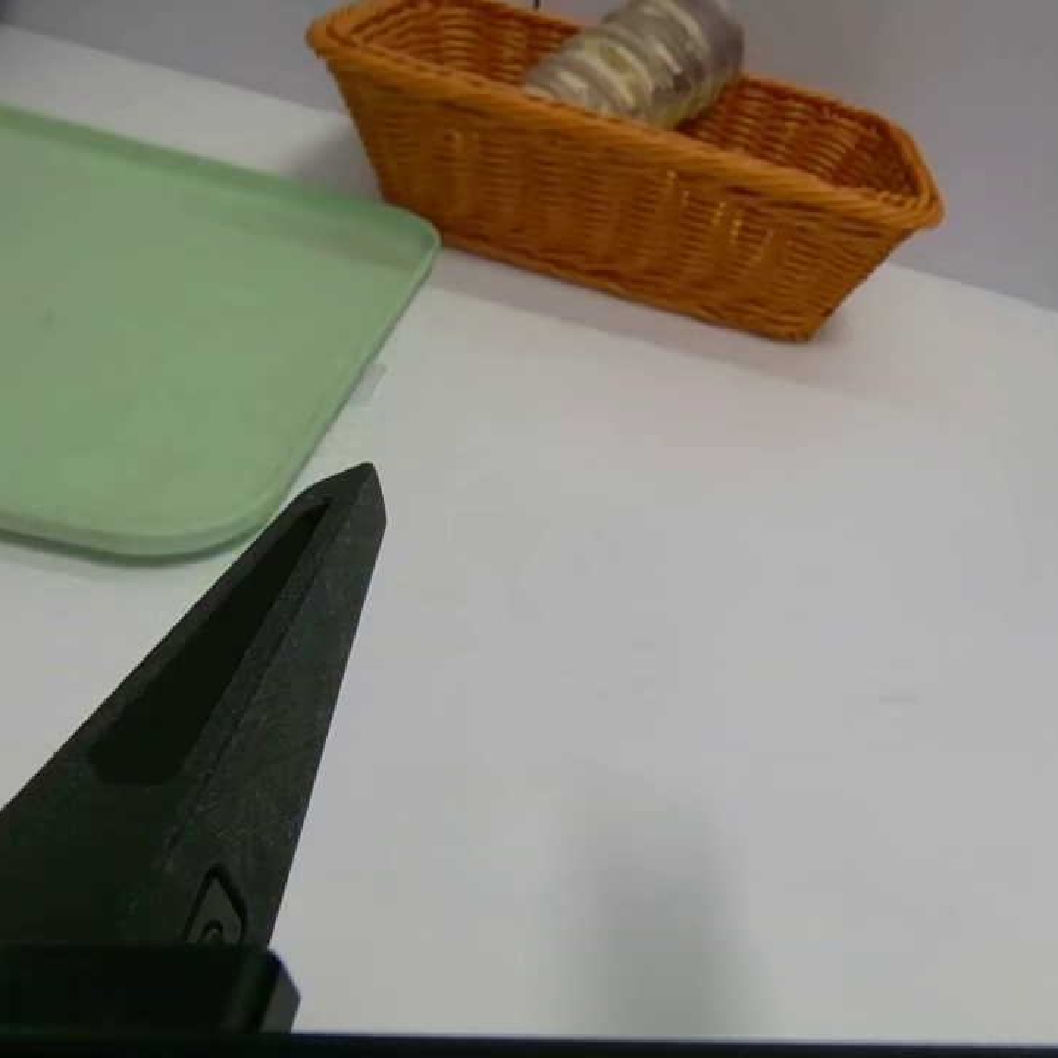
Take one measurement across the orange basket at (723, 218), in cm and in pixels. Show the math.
Actual span ≈ 25.4 cm
Edge pixels: (337, 82), (895, 246)
Span in pixels = √((895 − 337)² + (246 − 82)²) = 582 px
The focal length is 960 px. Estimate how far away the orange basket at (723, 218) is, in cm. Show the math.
Depth = focal length × actual span / span in pixels = 960 × 25.4 / 582 = 41.9 cm
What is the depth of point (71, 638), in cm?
23.5
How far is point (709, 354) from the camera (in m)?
0.449
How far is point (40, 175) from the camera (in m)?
0.417
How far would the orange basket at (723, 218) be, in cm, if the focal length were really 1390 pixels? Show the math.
Depth = focal length × actual span / span in pixels = 1390 × 25.4 / 582 = 60.7 cm
